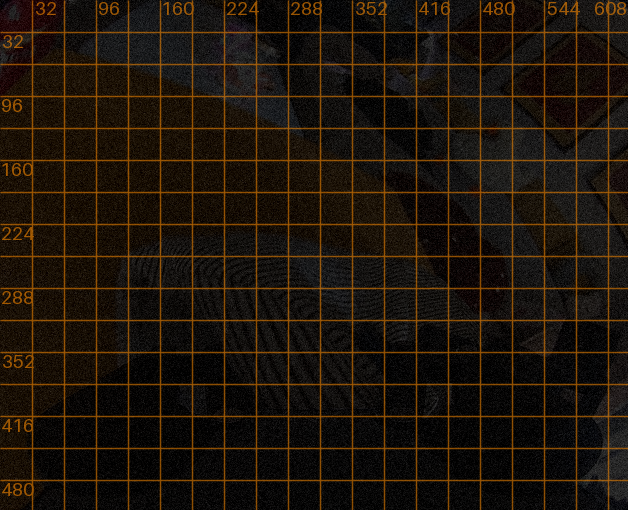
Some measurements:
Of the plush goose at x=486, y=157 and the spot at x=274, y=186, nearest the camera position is the spot at x=274, y=186.
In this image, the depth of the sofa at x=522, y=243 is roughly 119.1 centimetres.
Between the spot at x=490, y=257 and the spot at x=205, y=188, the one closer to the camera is the spot at x=205, y=188.
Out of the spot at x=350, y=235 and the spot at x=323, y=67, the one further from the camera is the spot at x=323, y=67.
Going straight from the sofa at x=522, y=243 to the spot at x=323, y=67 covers 153.9 centimetres.
